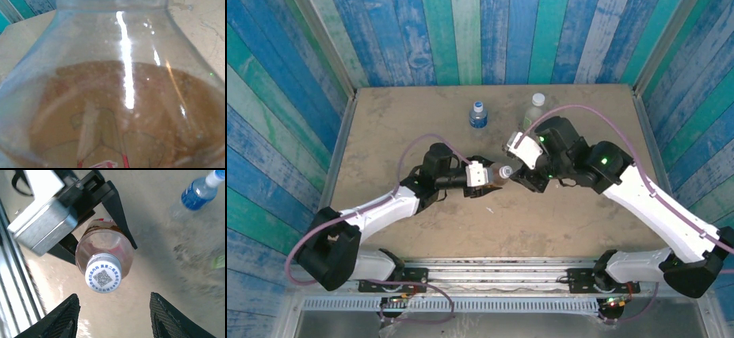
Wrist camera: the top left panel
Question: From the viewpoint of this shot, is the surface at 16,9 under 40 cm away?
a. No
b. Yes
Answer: a

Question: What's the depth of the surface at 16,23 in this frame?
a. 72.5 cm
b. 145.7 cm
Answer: a

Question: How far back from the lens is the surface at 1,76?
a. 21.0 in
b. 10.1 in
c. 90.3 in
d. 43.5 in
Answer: a

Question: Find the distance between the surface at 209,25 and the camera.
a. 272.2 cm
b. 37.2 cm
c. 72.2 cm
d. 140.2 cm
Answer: b

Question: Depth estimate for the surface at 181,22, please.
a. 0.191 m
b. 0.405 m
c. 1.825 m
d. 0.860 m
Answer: b

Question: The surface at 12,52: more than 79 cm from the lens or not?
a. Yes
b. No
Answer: b

